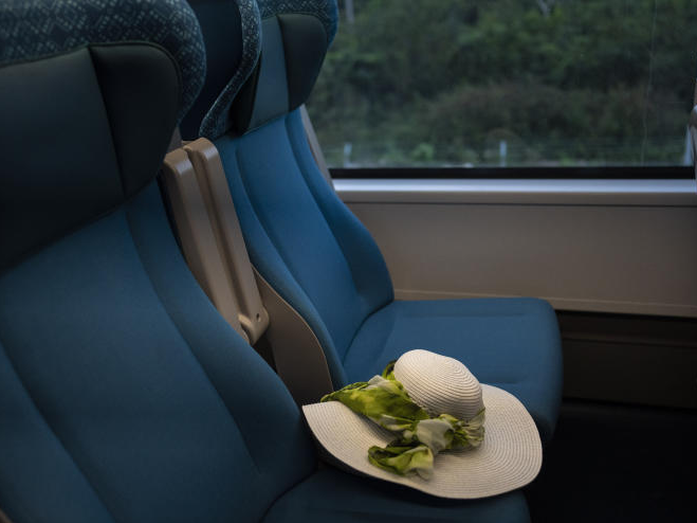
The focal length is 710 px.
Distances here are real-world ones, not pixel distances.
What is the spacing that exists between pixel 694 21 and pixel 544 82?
418mm

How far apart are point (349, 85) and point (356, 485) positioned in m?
1.55

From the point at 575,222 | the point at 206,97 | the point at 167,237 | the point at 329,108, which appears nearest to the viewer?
the point at 167,237

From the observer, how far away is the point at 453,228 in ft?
7.10

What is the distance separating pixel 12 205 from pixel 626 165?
6.17ft

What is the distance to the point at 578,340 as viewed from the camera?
2.11 meters

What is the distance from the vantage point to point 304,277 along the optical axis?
1519mm

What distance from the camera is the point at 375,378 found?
1.21 metres

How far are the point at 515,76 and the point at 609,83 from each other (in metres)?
0.27

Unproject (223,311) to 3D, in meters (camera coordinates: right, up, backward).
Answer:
(-0.22, -0.09, -1.24)

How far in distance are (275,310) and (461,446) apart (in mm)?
465

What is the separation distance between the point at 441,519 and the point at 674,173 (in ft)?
4.84

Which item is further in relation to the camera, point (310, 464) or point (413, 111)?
point (413, 111)

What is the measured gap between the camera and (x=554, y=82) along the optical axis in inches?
84.5

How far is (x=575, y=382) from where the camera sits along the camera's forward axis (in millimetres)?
2125

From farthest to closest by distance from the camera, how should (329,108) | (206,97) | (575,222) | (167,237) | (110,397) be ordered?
(329,108)
(575,222)
(206,97)
(167,237)
(110,397)

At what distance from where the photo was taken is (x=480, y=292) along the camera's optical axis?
7.18ft

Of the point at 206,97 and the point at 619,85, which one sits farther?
the point at 619,85

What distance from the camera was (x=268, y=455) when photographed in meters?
1.08

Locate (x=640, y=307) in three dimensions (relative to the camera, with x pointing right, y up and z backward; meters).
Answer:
(0.83, -0.13, -2.04)

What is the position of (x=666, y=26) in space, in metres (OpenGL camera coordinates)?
(0.89, 0.65, -2.00)

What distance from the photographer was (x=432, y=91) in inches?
89.4
